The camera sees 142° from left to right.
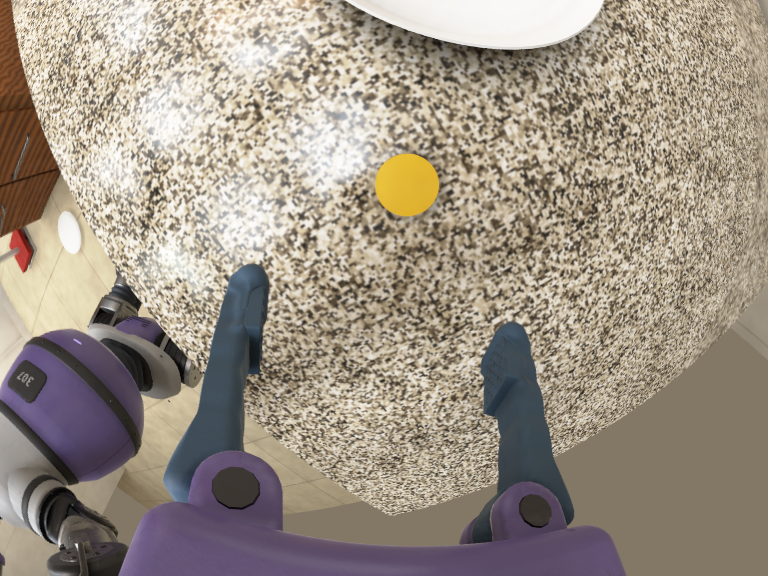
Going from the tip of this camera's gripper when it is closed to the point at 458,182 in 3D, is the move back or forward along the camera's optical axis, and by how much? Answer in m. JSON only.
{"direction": "forward", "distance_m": 0.113}

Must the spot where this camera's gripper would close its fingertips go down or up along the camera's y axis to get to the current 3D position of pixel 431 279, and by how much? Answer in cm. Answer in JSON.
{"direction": "up", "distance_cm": 2.3}

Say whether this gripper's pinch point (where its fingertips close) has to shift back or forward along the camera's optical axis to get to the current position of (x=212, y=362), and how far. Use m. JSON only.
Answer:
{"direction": "back", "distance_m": 0.060}

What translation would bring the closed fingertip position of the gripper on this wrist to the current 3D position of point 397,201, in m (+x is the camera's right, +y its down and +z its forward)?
(0.011, -0.085, 0.111)

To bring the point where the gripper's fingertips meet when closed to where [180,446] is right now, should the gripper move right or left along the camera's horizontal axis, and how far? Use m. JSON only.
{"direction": "left", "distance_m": 0.042}

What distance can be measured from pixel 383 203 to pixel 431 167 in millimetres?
49

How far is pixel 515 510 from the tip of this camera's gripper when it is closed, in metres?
0.095

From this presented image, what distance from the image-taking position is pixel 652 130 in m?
0.215

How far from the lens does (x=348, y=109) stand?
219mm

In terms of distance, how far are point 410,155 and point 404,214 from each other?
0.049 metres

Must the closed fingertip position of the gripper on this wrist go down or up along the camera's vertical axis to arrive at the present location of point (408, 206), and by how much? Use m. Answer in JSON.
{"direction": "up", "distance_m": 0.082}

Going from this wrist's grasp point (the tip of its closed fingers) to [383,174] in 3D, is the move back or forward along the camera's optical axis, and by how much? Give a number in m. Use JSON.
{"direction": "forward", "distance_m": 0.101}

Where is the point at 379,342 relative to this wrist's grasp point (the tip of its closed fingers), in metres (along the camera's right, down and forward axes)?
(-0.004, 0.042, 0.182)

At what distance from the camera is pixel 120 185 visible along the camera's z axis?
0.753 ft

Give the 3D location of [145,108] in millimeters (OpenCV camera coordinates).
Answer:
(-230, -173, 199)

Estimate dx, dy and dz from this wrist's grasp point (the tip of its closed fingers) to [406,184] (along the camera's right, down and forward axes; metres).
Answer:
(0.018, -0.098, 0.105)

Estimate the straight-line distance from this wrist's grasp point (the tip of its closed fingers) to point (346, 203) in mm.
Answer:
150

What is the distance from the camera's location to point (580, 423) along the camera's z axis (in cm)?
41.0

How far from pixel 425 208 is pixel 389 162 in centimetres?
4.8

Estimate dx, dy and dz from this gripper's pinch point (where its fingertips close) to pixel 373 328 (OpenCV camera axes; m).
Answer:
(-0.010, 0.026, 0.175)
